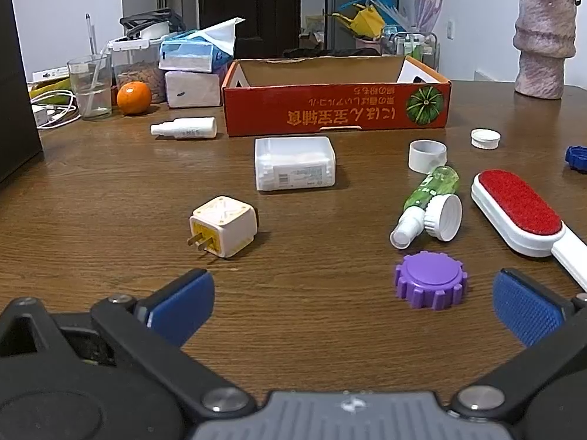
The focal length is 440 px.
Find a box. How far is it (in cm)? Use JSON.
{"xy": [270, 96], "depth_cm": 58.8}
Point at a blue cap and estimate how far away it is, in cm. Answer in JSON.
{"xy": [580, 157], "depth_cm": 51.4}
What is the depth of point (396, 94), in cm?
62.0
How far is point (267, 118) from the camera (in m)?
0.60
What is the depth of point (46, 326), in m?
0.07
